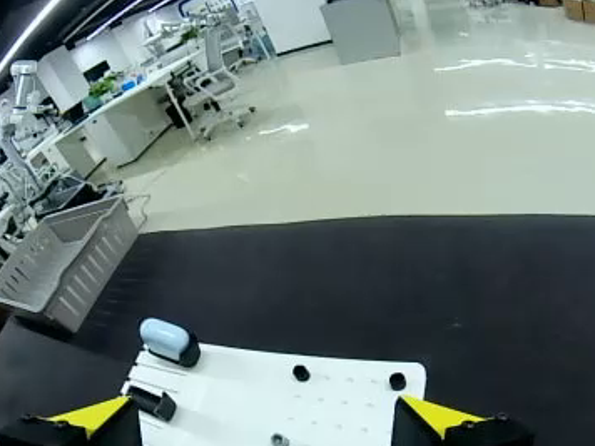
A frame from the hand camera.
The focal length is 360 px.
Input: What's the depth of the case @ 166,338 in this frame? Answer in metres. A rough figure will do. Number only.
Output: 0.3
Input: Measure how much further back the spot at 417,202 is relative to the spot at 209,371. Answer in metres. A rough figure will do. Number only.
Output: 1.3
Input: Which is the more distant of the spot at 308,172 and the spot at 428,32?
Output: spot at 428,32
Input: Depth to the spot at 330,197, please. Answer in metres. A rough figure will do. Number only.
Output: 1.8
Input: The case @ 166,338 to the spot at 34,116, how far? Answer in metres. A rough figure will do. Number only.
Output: 3.1
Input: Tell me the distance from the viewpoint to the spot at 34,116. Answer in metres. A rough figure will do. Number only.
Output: 2.3
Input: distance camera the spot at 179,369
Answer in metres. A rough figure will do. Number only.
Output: 0.3
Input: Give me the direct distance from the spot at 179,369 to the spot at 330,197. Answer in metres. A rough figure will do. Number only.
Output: 1.5
